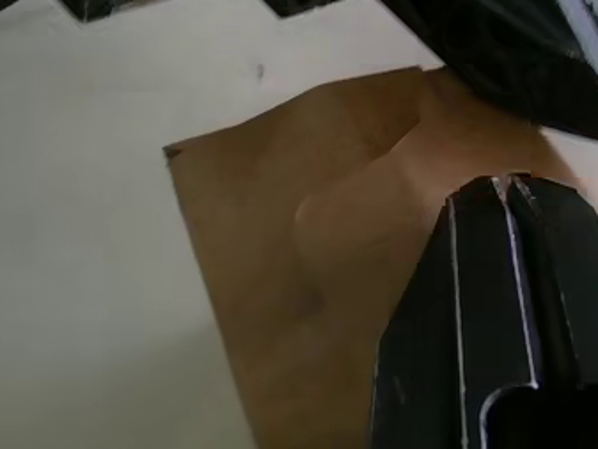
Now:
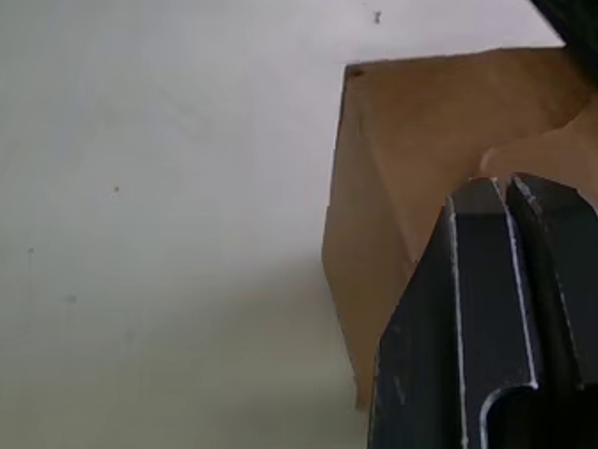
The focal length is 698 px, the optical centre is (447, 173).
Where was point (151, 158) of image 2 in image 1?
[24, 266]
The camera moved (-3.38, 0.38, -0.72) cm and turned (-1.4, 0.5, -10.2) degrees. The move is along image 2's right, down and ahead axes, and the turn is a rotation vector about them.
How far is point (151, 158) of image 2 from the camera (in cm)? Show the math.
Match in image 1: (24, 266)
Lens distortion: too large to triangulate
Depth ~ 18.2 cm
